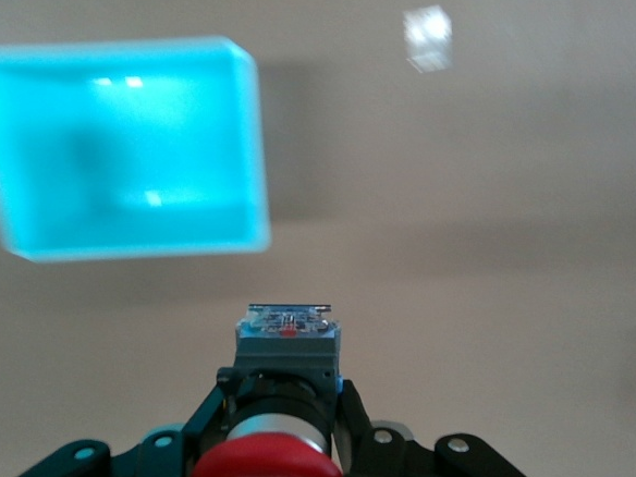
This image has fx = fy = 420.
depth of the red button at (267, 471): 93 millimetres
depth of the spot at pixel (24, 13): 259 millimetres
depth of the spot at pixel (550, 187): 311 millimetres
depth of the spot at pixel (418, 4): 268 millimetres
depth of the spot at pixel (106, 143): 285 millimetres
